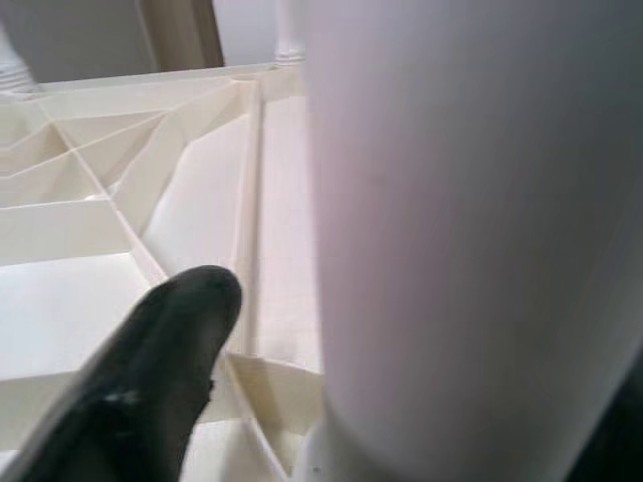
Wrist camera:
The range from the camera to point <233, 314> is 0.092 meters.
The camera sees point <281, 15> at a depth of 0.376 meters.
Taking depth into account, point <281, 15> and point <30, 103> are 0.244 meters apart.
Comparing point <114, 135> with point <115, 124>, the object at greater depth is point <115, 124>.
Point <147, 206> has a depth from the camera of 0.233 meters.
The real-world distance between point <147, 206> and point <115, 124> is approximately 0.133 meters.
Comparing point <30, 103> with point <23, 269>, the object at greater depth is point <30, 103>.
